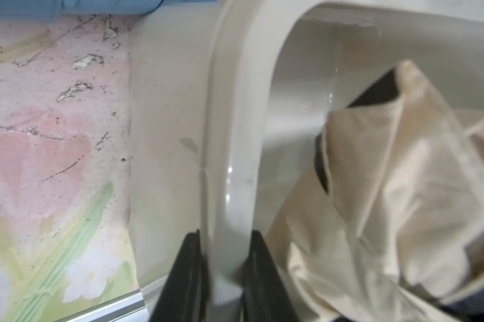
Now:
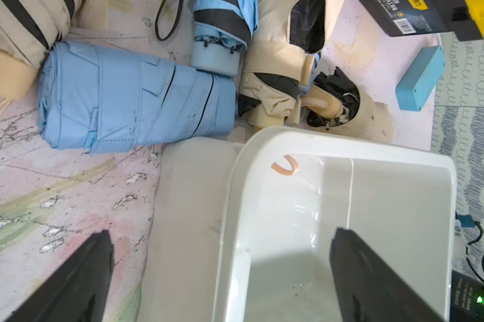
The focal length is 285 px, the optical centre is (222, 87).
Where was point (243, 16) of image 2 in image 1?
out of view
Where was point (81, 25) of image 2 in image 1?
out of view
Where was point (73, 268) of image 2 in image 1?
on the gripper
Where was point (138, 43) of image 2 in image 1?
out of view
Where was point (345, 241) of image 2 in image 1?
on the gripper
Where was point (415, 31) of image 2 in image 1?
out of view
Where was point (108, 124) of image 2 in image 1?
out of view
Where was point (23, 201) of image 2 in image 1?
out of view
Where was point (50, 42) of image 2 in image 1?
out of view
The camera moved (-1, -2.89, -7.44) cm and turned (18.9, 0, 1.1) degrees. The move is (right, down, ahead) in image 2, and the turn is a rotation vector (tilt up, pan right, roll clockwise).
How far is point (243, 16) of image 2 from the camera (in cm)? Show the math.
Match in image 1: out of view, so can't triangulate
Depth by eye ≈ 25.9 cm
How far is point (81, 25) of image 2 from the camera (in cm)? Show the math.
Match in image 1: out of view, so can't triangulate
Depth by eye ≈ 21.0 cm
